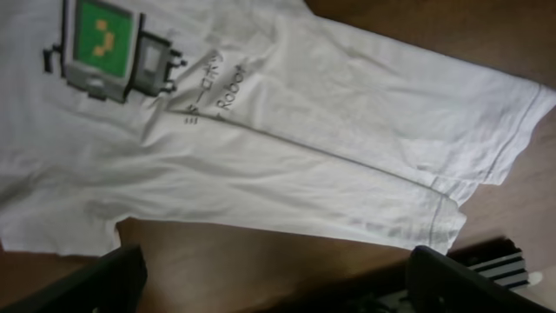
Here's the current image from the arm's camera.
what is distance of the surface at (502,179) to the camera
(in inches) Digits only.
12.5

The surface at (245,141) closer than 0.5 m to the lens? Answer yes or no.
yes

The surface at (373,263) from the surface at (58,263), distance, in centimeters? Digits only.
45.2

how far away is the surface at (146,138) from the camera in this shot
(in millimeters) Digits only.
325

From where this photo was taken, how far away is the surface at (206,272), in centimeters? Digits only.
39.8

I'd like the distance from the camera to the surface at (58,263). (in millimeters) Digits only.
411

